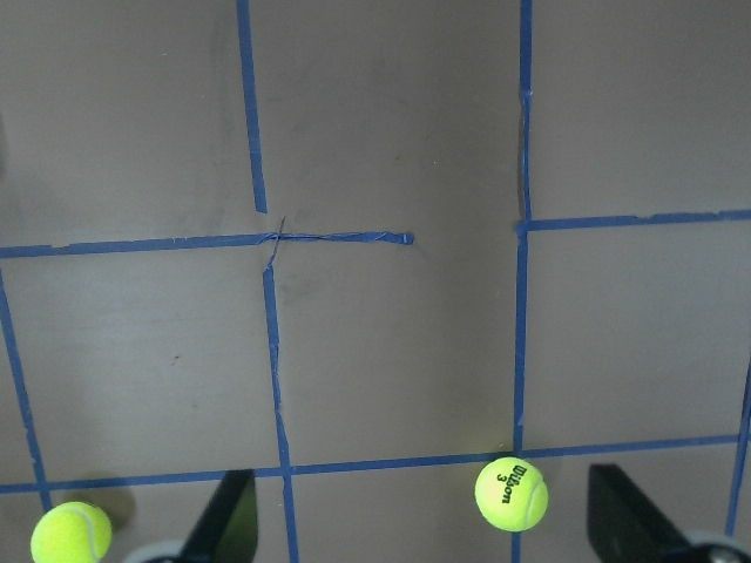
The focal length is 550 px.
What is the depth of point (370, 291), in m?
0.51
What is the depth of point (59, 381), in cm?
52.0
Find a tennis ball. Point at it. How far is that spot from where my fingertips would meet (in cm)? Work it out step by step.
Where the fingertips would meet: pixel (418, 479), depth ≈ 16.0 cm
Tennis ball: pixel (513, 493), depth ≈ 50.9 cm
Forward = object depth - fingertip depth = 50.9 - 16.0 = 34.9 cm
Right of the fingertips ≈ 11.5 cm
Down from the fingertips ≈ 13.8 cm
Distance = √(forward² + right² + down²) = √(34.9² + 11.5² + 13.8²) = 39.3 cm
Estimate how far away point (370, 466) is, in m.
0.56
